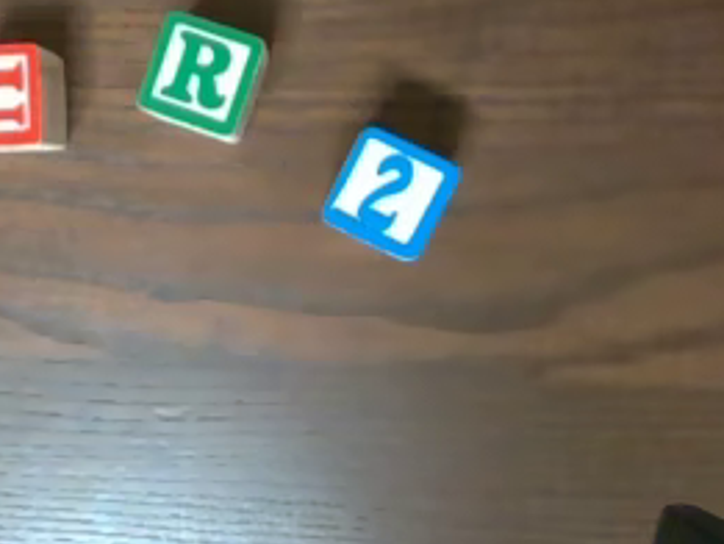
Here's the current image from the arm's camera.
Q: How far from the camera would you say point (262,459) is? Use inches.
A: About 12 in.
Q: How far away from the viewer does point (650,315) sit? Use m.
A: About 0.30 m.
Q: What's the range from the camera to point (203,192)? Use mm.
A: About 288 mm.
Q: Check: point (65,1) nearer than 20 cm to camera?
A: Nope.
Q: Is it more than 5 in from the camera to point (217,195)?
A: Yep.
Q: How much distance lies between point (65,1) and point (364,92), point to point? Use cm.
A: About 10 cm.
